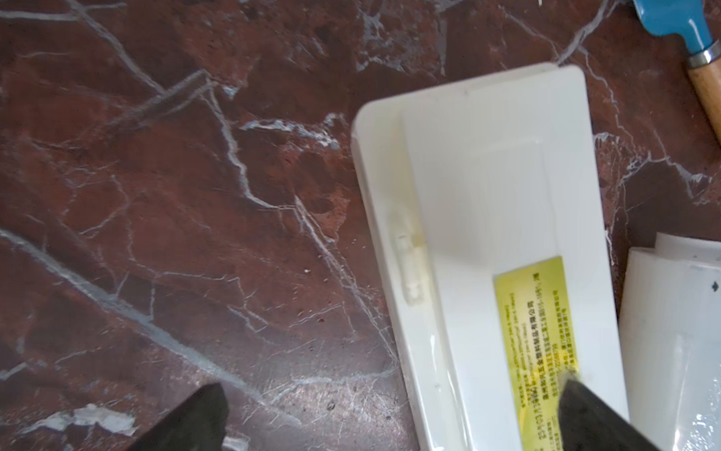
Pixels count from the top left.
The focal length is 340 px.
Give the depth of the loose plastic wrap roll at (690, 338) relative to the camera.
I'd estimate 0.181 meters.
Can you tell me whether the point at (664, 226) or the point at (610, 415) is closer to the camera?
Pretty sure it's the point at (610, 415).
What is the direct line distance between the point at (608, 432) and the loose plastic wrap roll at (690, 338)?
Somewhere around 0.177 meters.
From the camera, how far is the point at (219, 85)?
0.191 meters or so.
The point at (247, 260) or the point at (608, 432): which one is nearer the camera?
Looks like the point at (608, 432).
